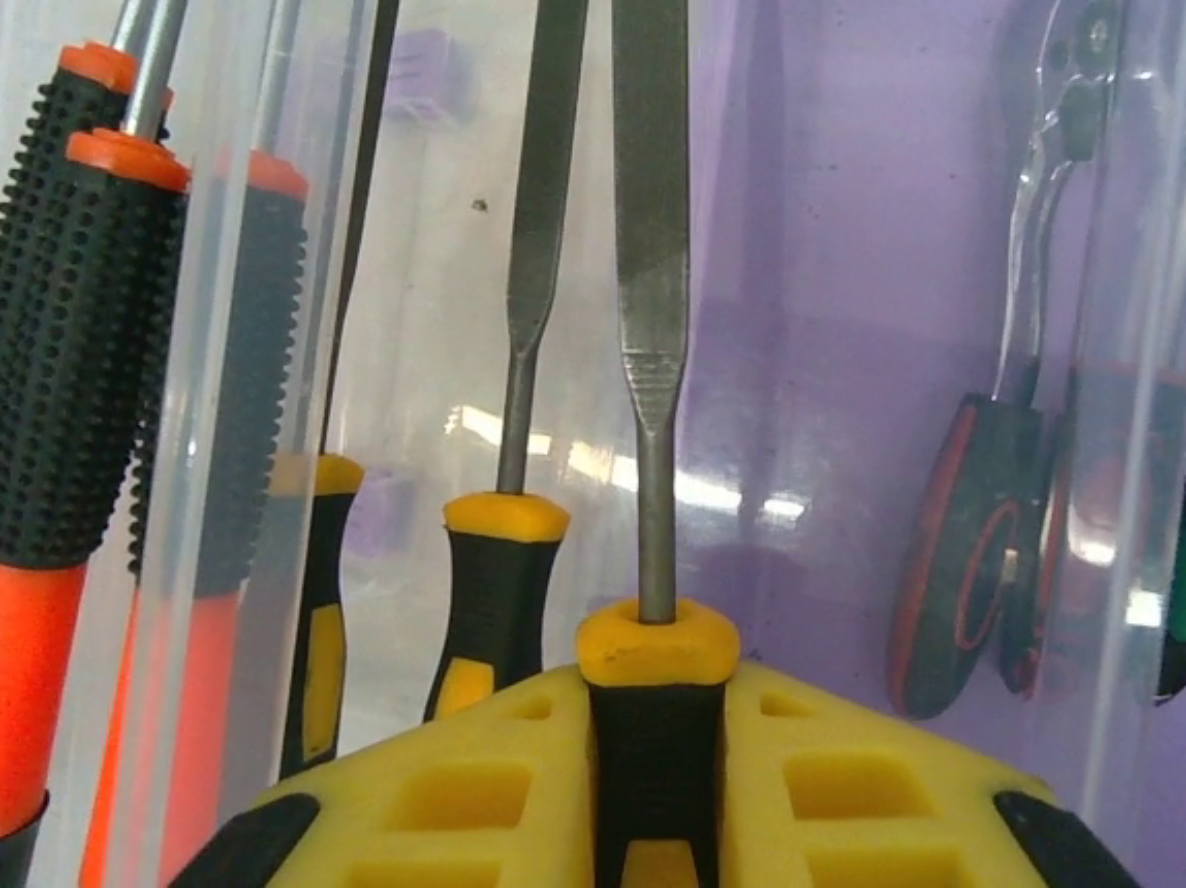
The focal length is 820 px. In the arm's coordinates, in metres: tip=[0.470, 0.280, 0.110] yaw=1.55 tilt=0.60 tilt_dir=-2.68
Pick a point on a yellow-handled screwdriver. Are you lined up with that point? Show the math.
Yellow-handled screwdriver: pixel (649, 372)
Where the gripper would land if lowered straight down: (652, 708)
Error right in the image ~ 0.002 m
Error up in the image ~ 0.038 m
Image right, in the arm's axes = (cos(yaw), sin(yaw)) = (cos(1.55), sin(1.55)) = (0.021, 1.000)
Image up, in the arm's axes = (-sin(yaw), cos(yaw)) = (-1.000, 0.021)
Move = error right * image right + error up * image up = 0.002 * (0.021, 1.000) + 0.038 * (-1.000, 0.021) = (-0.038, 0.003) m
New position = tip + move = (0.470, 0.280) + (-0.038, 0.003) = (0.432, 0.283) m
Distance to move = sqrt((-0.038)**2 + 0.003**2) = 0.038 m
Lined up (within 0.02 m)? 0.038 >= 0.02, so no
